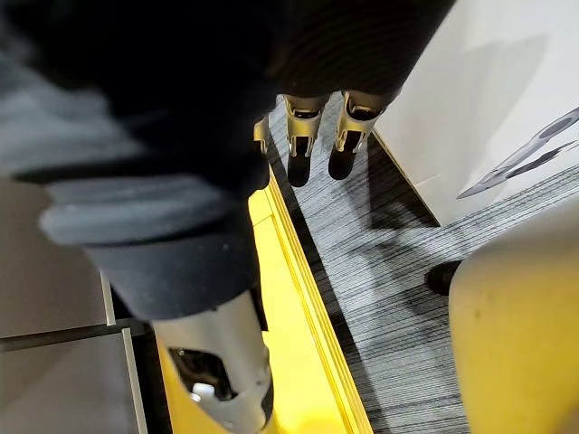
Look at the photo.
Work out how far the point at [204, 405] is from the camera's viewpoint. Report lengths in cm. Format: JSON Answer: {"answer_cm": 8.2}
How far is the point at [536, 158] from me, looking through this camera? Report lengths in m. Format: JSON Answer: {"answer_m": 0.309}
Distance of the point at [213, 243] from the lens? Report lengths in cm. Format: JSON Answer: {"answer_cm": 6.1}
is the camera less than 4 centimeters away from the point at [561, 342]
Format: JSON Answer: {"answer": false}
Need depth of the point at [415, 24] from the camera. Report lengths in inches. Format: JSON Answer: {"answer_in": 2.4}
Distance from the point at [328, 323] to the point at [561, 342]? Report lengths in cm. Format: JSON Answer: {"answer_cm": 41.3}
